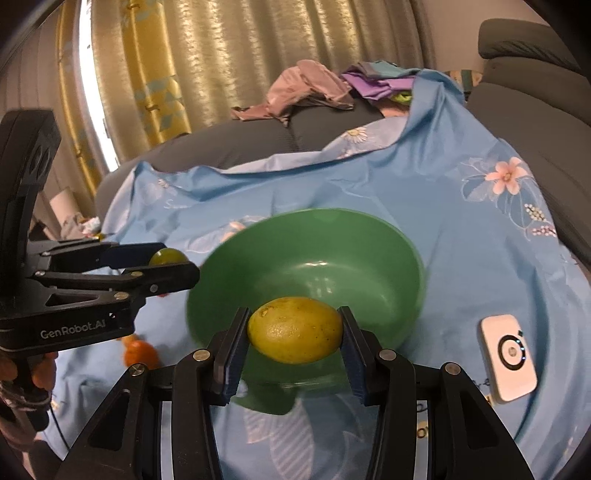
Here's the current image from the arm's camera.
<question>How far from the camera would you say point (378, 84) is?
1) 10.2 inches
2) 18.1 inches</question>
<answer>2</answer>
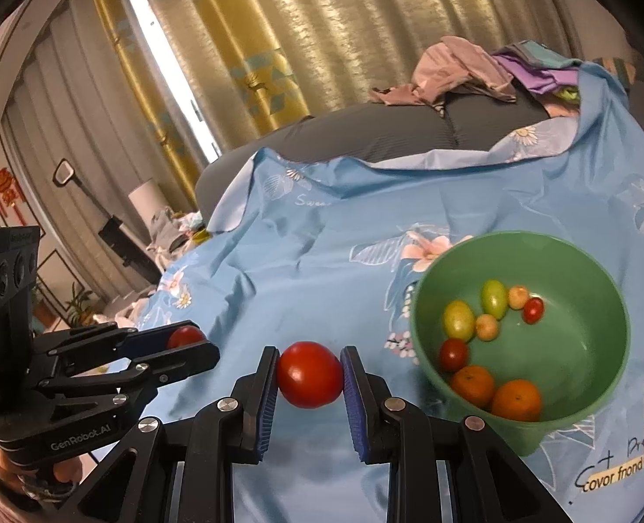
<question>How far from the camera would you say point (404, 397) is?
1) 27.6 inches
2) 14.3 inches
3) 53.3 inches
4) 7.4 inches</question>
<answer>4</answer>
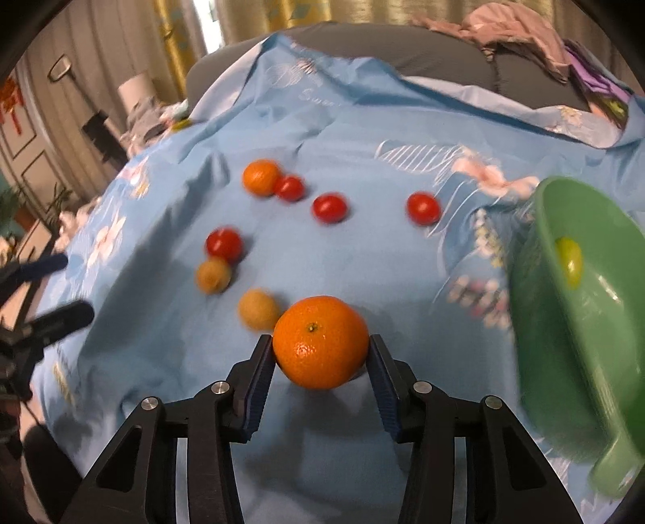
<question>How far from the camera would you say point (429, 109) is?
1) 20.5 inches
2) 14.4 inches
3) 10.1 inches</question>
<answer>2</answer>
